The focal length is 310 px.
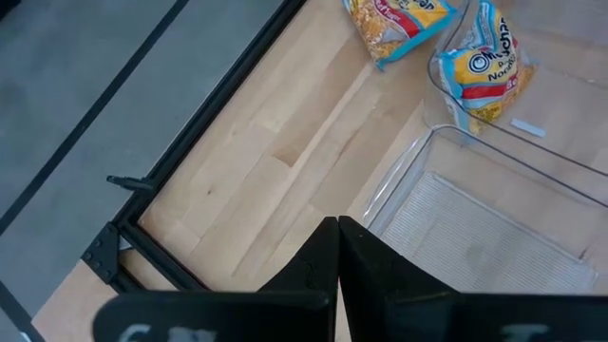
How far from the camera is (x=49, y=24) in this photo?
1.742m

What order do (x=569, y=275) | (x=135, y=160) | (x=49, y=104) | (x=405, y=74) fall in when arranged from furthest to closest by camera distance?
(x=49, y=104), (x=135, y=160), (x=405, y=74), (x=569, y=275)

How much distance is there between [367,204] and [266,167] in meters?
0.144

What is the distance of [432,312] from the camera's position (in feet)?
0.132

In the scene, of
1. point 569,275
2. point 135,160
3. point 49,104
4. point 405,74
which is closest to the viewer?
point 569,275

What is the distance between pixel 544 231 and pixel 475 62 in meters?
0.205

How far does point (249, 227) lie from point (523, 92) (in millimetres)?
393

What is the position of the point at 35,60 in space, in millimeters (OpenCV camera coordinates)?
(-1505, -633, 1691)

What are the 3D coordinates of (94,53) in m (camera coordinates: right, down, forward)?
(-1.131, -0.643, 1.622)

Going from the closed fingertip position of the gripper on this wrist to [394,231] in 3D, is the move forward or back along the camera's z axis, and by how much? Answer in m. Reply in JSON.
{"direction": "forward", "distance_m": 0.262}

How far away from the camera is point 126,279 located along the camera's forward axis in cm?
39.7

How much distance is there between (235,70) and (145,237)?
0.265 m

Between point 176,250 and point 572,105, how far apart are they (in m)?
0.537

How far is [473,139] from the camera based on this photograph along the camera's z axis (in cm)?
38.4

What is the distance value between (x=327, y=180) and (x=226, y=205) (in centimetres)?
14.1

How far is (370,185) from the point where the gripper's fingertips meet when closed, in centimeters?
29.1

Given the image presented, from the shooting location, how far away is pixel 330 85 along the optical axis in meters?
0.440

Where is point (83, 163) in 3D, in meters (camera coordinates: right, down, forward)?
(-1.063, -0.050, 1.449)

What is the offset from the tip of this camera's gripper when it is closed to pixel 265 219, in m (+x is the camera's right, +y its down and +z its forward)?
(-0.064, 0.041, 0.295)

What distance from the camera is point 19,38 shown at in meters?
1.759

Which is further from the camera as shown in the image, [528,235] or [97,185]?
[97,185]

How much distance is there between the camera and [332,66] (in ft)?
1.468

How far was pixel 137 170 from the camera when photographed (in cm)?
137.9

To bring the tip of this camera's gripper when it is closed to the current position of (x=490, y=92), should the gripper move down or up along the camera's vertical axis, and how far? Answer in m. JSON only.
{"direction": "up", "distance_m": 0.109}

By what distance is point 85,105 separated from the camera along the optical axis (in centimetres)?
153.9

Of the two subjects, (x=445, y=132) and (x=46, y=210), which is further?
(x=46, y=210)

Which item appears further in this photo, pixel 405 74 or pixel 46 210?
pixel 46 210
